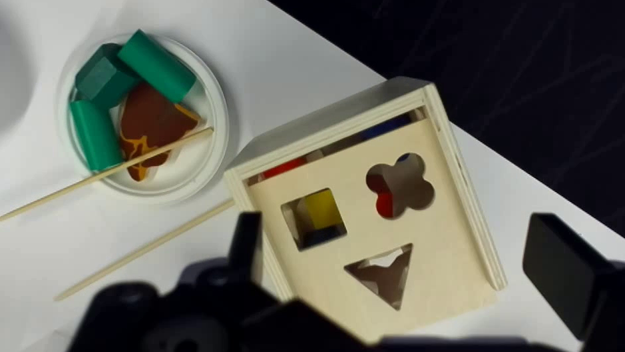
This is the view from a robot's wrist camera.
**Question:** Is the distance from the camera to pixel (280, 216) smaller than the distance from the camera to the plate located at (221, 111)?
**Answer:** Yes.

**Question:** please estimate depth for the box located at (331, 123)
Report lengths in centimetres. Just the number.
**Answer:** 30.3

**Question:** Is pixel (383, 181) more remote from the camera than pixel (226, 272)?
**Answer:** Yes.

